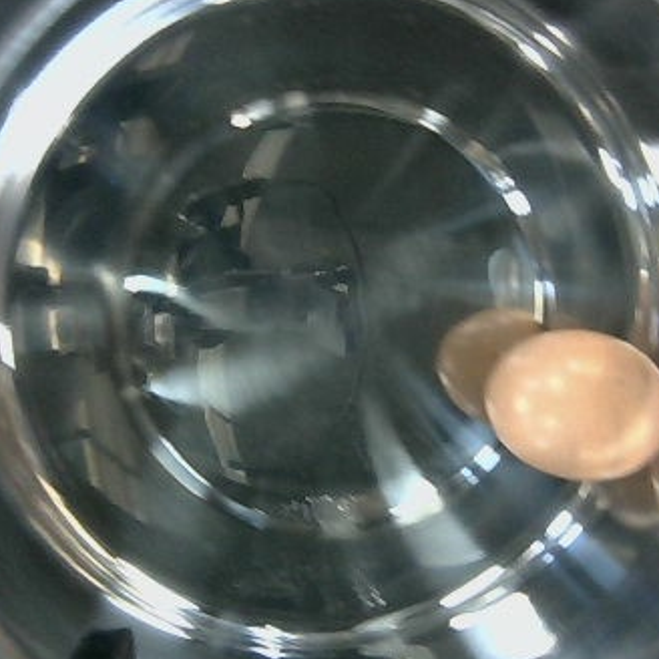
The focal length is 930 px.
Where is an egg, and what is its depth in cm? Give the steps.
Pixel: (579, 402)
Edges: (579, 330), (579, 479)
Size in the image = 479 - 330 = 149 px
True size ≈ 4.1 cm
Distance = focal length × true size / size in the image = 930 × 4.1 / 149 = 25.6 cm
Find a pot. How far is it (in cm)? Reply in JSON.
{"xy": [207, 115], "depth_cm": 26.0}
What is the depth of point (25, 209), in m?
0.235
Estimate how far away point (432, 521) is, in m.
0.293
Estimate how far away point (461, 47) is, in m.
0.260
